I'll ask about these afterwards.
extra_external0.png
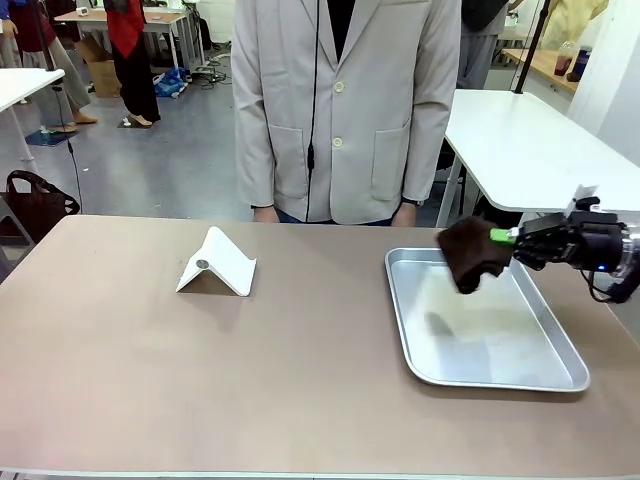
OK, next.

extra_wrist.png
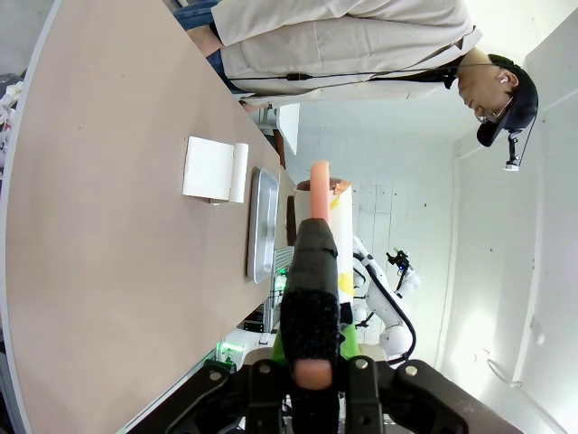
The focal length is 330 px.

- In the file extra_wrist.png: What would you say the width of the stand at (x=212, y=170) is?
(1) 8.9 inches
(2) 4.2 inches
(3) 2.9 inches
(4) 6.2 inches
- 2
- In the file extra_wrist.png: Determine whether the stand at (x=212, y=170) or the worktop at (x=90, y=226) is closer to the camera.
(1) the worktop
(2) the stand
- 1
